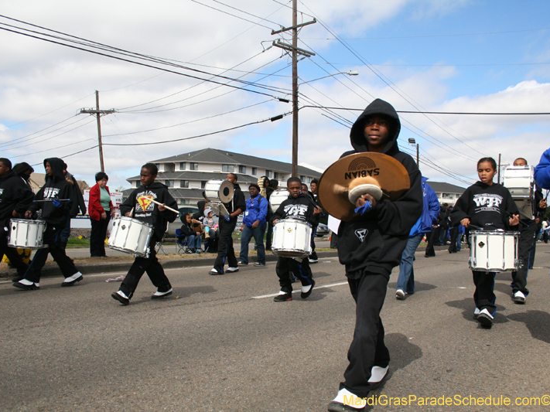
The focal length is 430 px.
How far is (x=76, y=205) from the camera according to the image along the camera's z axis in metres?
7.73

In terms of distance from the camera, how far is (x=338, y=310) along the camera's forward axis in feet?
19.7

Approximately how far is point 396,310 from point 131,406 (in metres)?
4.15

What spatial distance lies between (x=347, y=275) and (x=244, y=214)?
26.2 ft

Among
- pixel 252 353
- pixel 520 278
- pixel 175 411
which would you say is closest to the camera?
pixel 175 411

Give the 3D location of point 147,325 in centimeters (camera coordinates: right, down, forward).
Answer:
(-149, 139, 503)

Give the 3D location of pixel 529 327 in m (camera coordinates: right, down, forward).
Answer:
(3.15, 1.50, 5.27)

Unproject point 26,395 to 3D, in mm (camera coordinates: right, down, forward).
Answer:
(-1787, 1364, 3113)

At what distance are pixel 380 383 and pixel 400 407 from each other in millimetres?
379

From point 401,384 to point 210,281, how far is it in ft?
18.3

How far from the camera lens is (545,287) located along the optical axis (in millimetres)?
8577

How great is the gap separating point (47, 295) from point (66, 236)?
2.45 m

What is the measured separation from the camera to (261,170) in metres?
67.8

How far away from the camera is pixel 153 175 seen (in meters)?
6.45

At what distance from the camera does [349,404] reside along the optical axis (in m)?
2.71

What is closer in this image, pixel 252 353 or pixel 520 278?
pixel 252 353

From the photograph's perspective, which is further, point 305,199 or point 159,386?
point 305,199

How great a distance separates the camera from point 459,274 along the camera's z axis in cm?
1038

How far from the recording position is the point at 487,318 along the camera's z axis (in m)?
4.98

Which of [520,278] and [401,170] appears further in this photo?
[520,278]

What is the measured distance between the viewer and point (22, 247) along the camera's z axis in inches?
274

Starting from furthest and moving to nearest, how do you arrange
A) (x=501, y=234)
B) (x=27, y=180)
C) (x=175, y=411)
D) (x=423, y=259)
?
(x=423, y=259) → (x=27, y=180) → (x=501, y=234) → (x=175, y=411)

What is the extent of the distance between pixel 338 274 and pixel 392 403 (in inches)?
274
